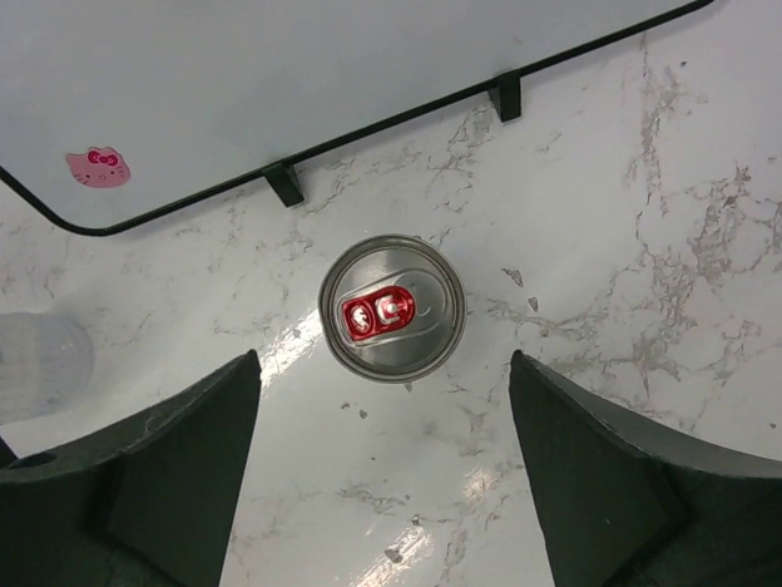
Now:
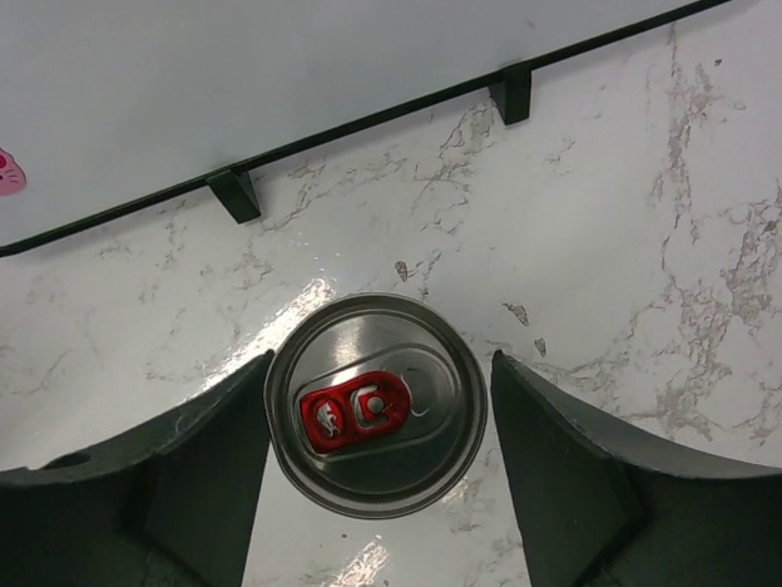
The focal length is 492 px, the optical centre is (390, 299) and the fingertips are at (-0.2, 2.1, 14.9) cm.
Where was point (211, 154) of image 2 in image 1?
[266, 151]
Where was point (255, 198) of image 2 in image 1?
[299, 187]
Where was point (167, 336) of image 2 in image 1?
[230, 299]
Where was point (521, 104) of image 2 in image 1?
[514, 105]
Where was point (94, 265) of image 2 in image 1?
[173, 243]
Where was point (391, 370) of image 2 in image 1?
[402, 285]
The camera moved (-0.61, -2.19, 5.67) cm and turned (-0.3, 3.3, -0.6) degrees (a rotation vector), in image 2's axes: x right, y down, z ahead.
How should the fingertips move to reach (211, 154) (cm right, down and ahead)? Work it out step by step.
Same point in image 1: (266, 151)
Lens distortion: small
Without the rotation = (266, 151) rotated by (0.3, -3.3, 0.6) degrees = (237, 144)
Parallax in x = 237 - 211 = 26 px
Pixels from centre = 237 - 390 = -153 px
Depth = (focal length * move right - pixels from centre * move ahead) / parallax = (492 * (-0.61) - (-153) * 5.67) / 26 = (-300.12 - (-867.51)) / 26 = 567.39 / 26 = 21.8 cm
Right of the camera = (x - centre x) * depth / focal length = (211 - 390) * 21.8 / 492 = -7.9 cm
Down from the camera = (y - centre y) * depth / focal length = (154 - 299) * 21.8 / 492 = -6.4 cm
Offset = (right, down, depth) - fingertips = (-7.9, -6.4, 21.8) - (-0.2, 2.1, 14.9) = (-7.7, -8.5, 6.9) cm
Between the fingers? no
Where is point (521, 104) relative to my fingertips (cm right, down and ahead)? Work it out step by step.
Same point in image 1: (514, 105)
Lens distortion: small
Without the rotation = (514, 105) rotated by (0.3, -3.3, 0.6) degrees = (486, 106)
Parallax in x = 486 - 521 = -35 px
Pixels from centre = 486 - 390 = 96 px
Depth = (focal length * move right - pixels from centre * move ahead) / parallax = (492 * (-0.61) - 96 * 5.67) / (-35) = (-300.12 - 544.32) / (-35) = -844.44 / (-35) = 24.1 cm
Right of the camera = (x - centre x) * depth / focal length = (521 - 390) * 24.1 / 492 = 6.4 cm
Down from the camera = (y - centre y) * depth / focal length = (104 - 299) * 24.1 / 492 = -9.6 cm
Offset = (right, down, depth) - fingertips = (6.4, -9.6, 24.1) - (-0.2, 2.1, 14.9) = (6.6, -11.7, 9.2) cm
Between the fingers? no
